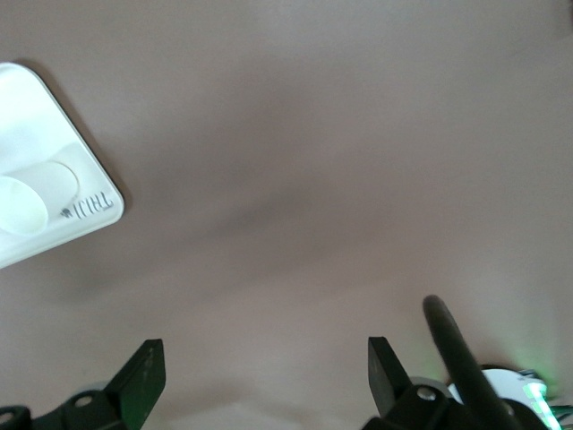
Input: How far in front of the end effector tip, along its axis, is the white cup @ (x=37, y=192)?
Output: Approximately 9.3 inches.
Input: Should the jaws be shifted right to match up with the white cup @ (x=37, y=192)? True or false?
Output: false
